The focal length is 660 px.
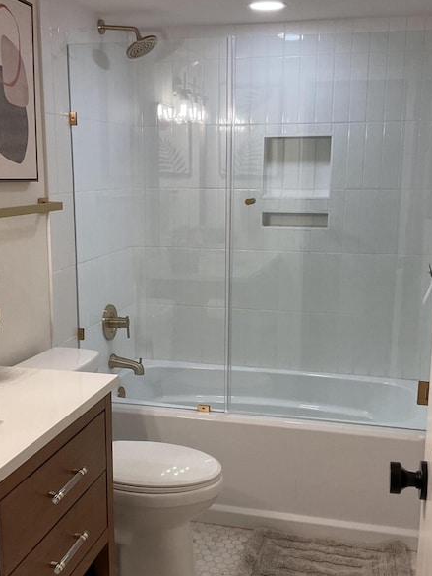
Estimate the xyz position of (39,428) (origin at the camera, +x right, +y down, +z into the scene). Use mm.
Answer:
(-420, 335, 1551)

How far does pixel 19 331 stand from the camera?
2.55m

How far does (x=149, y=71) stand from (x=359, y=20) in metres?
1.08

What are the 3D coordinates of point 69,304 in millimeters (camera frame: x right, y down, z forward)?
(-666, 76, 2975)

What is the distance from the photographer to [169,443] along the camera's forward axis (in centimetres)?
287

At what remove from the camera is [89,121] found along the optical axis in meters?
3.10

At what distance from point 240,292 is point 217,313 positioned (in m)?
0.16

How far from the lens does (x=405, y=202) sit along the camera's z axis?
326 centimetres

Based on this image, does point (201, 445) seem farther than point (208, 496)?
Yes

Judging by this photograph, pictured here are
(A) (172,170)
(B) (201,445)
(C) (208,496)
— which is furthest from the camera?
(A) (172,170)

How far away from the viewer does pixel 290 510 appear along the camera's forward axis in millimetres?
2820

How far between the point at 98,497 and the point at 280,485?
114 cm

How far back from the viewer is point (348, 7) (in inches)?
123

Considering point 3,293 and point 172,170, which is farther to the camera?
point 172,170

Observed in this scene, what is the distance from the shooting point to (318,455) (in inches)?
109

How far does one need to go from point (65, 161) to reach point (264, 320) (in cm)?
129

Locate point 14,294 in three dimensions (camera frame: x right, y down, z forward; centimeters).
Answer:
(-77, 3, 251)

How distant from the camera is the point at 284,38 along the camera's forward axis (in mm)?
3301

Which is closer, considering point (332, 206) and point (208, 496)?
point (208, 496)

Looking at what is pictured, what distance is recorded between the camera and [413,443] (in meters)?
2.68

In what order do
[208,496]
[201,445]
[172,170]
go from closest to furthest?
[208,496] < [201,445] < [172,170]

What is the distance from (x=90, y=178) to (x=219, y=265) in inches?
30.6

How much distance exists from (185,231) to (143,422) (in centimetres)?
103
